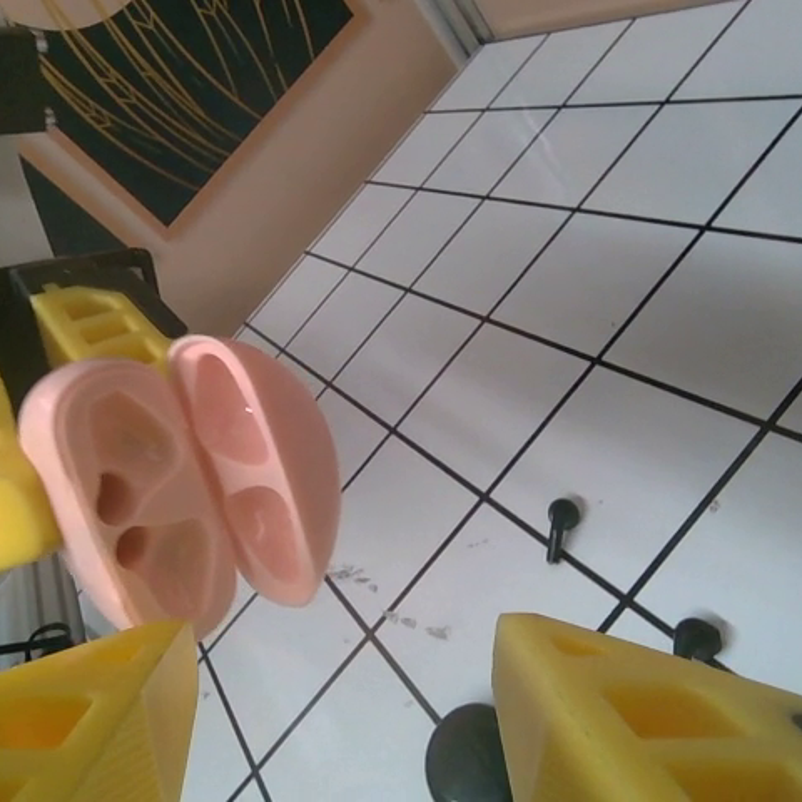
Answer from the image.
<question>Give the lateral move that would center the gripper on the pink case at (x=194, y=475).
(a) 1.0 in right (b) 1.0 in left</question>
<answer>b</answer>
<question>How far ahead of the fingertips, along the gripper's axis, is the pink case?</question>
<answer>0.9 in</answer>
